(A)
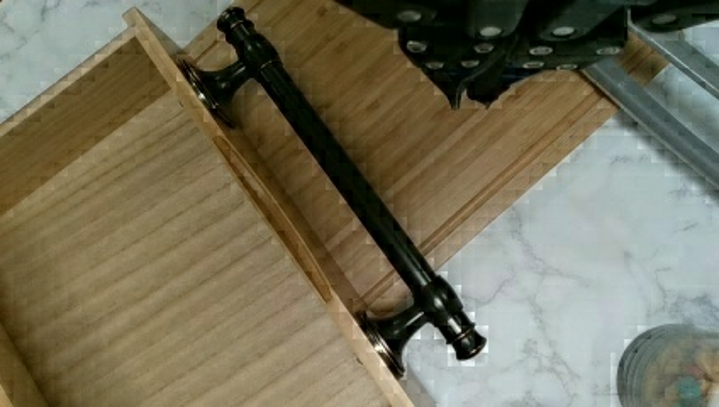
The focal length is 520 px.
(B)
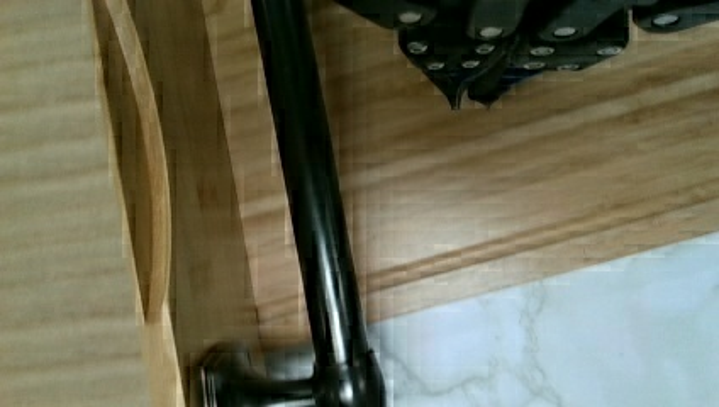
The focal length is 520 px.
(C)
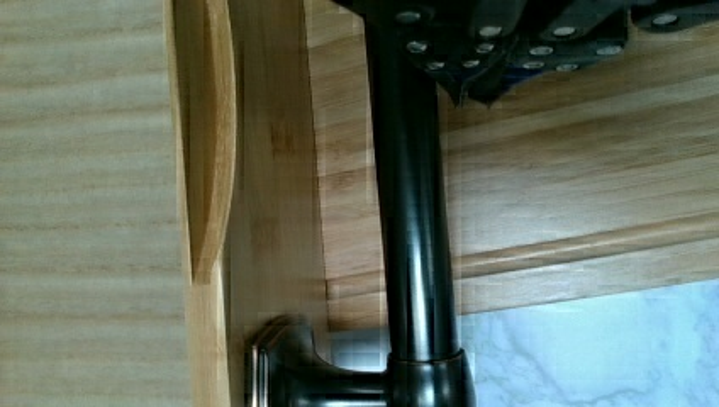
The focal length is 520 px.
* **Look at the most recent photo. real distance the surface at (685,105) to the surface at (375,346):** 5.9 in
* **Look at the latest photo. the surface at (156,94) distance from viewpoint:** 9.2 in
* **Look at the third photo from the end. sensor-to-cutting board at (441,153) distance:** 16.8 in
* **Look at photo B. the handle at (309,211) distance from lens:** 8.1 in
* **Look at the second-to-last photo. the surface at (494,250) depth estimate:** 10.1 in
